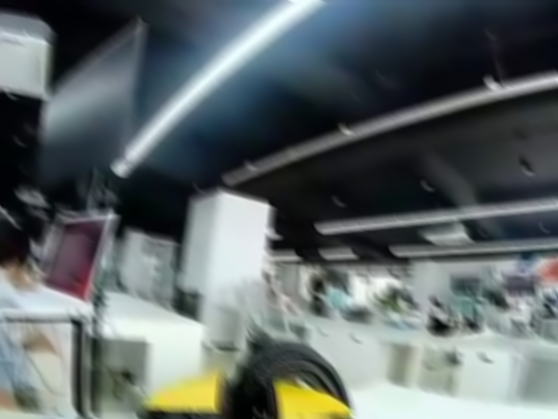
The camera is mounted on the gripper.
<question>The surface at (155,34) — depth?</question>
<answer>The camera is 7.3 feet from the surface at (155,34).</answer>
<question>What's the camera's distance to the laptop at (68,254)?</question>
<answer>About 2.5 feet.</answer>
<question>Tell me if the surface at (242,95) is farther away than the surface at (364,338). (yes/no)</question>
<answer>yes</answer>
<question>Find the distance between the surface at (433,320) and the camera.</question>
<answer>Looks like 9.0 feet.</answer>
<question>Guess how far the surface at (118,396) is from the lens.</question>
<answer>About 5.2 feet.</answer>
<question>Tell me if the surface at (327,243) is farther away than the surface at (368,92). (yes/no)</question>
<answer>yes</answer>
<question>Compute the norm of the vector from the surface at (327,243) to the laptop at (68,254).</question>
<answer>Looks like 16.5 feet.</answer>
